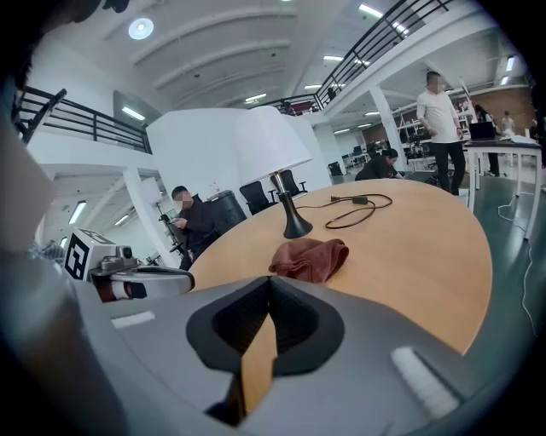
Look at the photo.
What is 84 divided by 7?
12
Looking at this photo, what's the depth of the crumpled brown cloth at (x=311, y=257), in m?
roughly 0.205 m
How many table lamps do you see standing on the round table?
There is one table lamp.
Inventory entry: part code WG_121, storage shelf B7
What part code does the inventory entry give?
WG_121
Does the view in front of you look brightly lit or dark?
Brightly lit
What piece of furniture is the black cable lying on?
The wooden table
